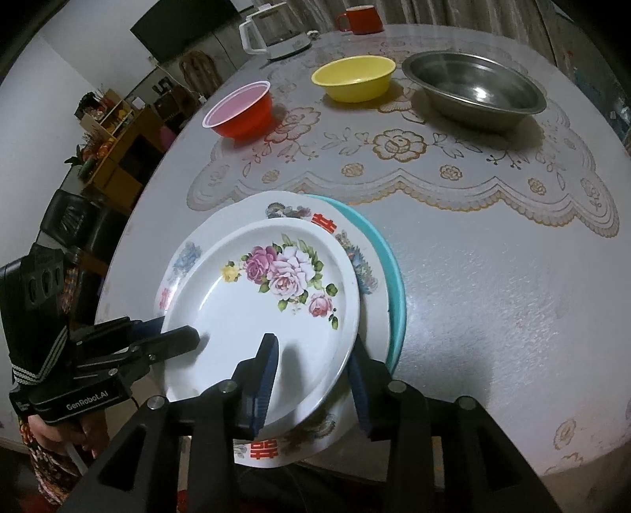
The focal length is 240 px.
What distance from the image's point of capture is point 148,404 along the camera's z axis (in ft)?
0.20

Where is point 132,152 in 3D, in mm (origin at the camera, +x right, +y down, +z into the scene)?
(-2001, -1392, 1929)

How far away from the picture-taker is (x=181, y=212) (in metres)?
0.30

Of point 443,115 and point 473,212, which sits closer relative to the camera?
point 473,212

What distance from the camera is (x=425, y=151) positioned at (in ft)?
0.64

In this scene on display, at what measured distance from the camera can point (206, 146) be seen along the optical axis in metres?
0.36

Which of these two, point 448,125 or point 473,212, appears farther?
point 448,125

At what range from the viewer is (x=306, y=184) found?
23.0cm

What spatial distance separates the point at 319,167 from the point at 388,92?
0.17 metres

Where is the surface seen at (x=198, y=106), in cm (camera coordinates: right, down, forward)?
(-108.9, -165.4, 176.3)

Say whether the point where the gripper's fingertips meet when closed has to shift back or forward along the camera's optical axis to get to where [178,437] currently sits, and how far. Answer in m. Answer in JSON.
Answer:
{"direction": "back", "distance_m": 0.067}

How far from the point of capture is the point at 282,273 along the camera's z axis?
0.531ft

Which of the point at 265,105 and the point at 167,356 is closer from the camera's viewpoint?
the point at 167,356

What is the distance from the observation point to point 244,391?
0.254 feet

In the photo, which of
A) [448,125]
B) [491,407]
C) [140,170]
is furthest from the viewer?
[140,170]

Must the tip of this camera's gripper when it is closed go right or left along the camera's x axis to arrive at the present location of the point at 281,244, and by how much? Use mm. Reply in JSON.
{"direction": "left", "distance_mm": 20}

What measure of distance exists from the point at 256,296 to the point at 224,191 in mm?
176

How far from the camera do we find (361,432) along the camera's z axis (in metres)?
0.14

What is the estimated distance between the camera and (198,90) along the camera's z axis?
1.65 meters

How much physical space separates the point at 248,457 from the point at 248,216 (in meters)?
0.18

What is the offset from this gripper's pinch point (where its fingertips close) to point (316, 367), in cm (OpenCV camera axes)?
(0.2, 1.5, 0.0)

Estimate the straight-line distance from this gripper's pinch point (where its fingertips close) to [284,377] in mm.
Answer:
29

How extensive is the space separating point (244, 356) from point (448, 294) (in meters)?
0.15

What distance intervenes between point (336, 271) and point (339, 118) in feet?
0.75

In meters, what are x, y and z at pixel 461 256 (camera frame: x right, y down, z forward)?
(0.112, -0.014, 0.153)

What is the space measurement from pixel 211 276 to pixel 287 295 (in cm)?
7.3

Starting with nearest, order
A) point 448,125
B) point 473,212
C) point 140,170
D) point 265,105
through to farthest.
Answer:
point 473,212
point 448,125
point 265,105
point 140,170
